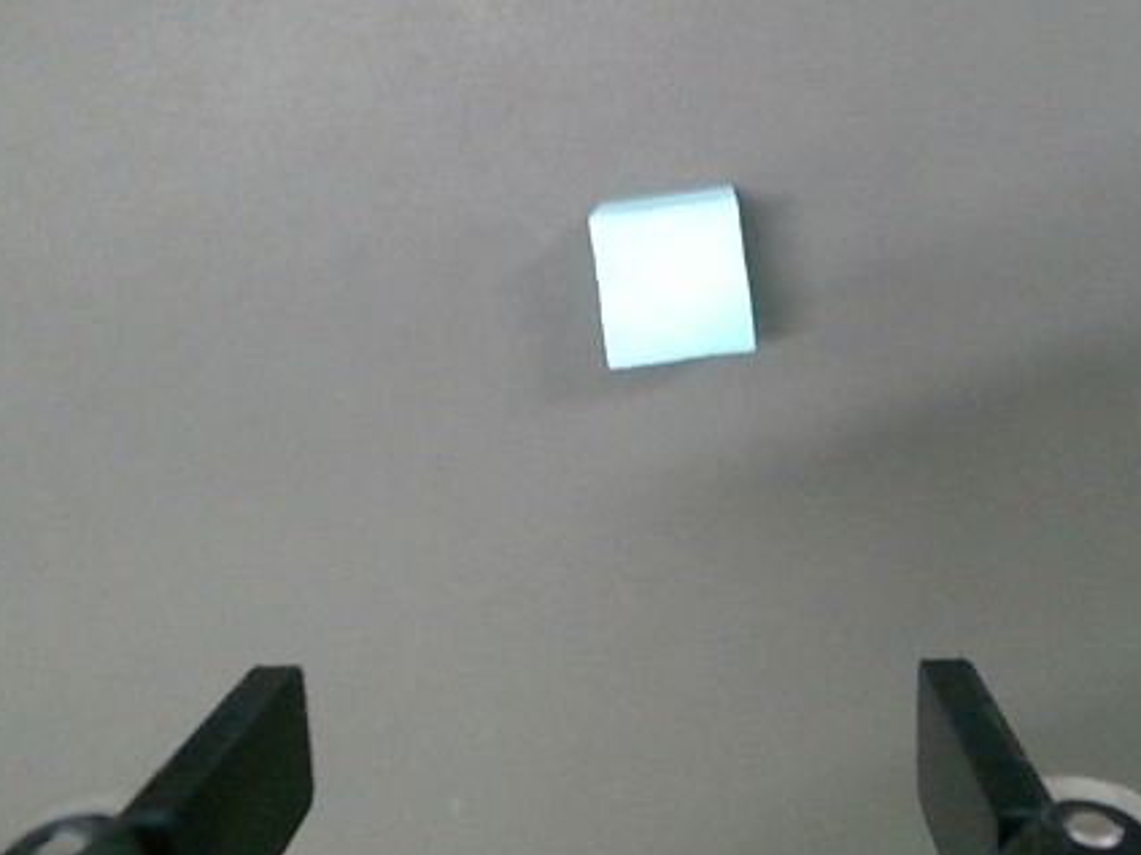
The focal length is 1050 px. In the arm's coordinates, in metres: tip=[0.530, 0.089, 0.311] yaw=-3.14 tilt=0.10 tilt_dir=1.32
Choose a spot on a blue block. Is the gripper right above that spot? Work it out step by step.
Blue block: at (670, 254)
Where the gripper would land: (676, 348)
Offset right in the picture ~ 0.001 m
Offset up in the picture ~ 0.048 m
Picture right, in the arm's axes = (cos(yaw), sin(yaw)) = (cos(-3.14), sin(-3.14)) = (-1.000, -0.002)
Picture up, in the arm's axes = (-sin(yaw), cos(yaw)) = (0.002, -1.000)
Move = offset right * picture right + offset up * picture up = 0.001 * (-1.000, -0.002) + 0.048 * (0.002, -1.000) = (-0.001, -0.048) m
New position = tip + move = (0.530, 0.089) + (-0.001, -0.048) = (0.529, 0.041) m
Distance to move = sqrt((-0.001)**2 + (-0.048)**2) = 0.048 m
Lined up (within 0.02 m)? 0.048 >= 0.02, so no
